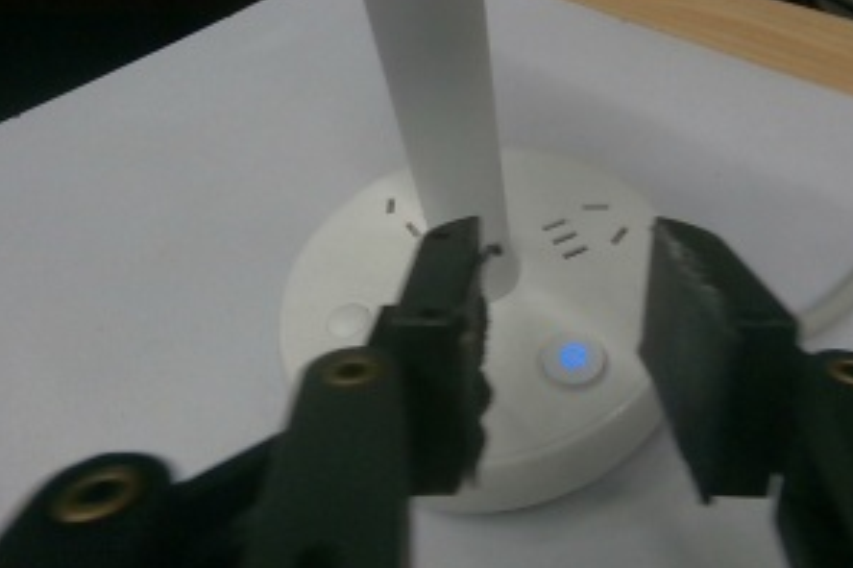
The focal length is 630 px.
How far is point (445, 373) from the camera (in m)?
0.08
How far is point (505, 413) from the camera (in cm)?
14.9
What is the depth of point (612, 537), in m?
0.15
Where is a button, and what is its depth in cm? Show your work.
Location: (574, 356)
Endpoints: (540, 356), (603, 365)
Apparent size = √((603 - 540)² + (365 - 356)²) = 64 px
Real size ≈ 1.6 cm
Distance = focal length · real size / apparent size = 630 · 1.6 / 64 = 15.8 cm
